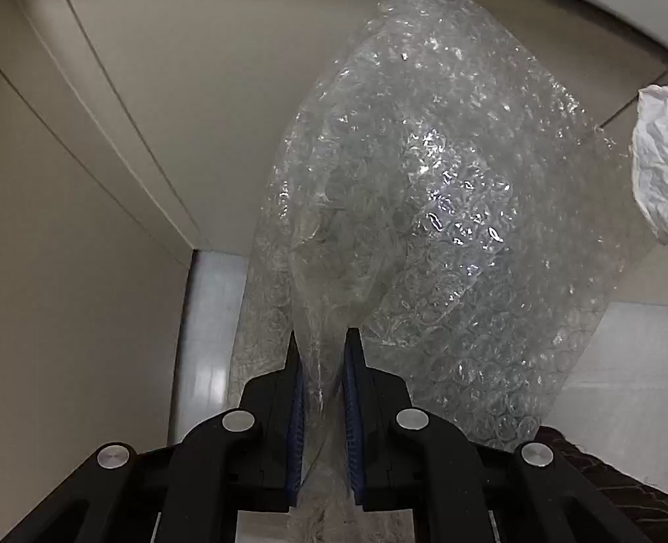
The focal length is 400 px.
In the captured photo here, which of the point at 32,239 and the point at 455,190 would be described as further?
the point at 32,239

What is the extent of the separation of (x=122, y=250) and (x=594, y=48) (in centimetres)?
50.9

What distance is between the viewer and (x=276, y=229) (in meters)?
0.145

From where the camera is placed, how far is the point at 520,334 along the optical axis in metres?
0.138

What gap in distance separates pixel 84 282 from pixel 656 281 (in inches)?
35.34

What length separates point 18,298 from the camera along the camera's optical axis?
0.246 meters

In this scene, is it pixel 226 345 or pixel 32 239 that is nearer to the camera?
pixel 32 239

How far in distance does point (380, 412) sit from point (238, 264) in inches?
31.63

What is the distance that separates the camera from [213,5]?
0.190m

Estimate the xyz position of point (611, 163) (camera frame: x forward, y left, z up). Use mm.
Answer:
(151, -130, 48)

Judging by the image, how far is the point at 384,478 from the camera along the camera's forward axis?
6.6 centimetres

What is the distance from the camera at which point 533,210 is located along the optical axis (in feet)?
0.466

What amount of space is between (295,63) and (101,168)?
9.72 inches

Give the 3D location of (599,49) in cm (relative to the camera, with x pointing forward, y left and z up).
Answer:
(17.9, -16.4, 13.2)

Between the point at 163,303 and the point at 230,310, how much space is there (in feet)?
0.670

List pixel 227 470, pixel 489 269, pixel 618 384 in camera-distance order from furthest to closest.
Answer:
pixel 618 384
pixel 489 269
pixel 227 470

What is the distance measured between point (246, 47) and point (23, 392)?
0.323 m

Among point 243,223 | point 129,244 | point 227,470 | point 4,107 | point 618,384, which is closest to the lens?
point 227,470

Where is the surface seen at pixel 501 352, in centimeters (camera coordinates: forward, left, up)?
(13.7, -6.1, -3.0)

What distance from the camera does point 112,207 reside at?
400mm

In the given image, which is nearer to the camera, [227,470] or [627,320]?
[227,470]

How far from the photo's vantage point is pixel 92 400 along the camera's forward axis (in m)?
0.396

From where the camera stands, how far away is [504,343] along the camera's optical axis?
137 mm
